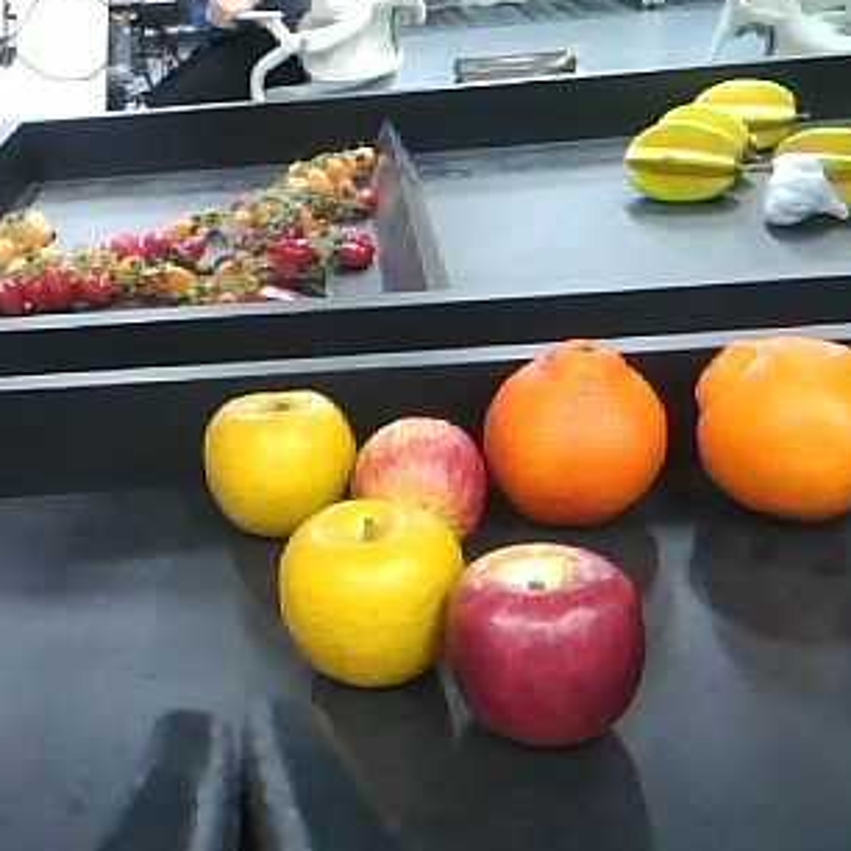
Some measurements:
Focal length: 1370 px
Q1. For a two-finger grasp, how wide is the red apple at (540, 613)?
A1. About 77 mm.

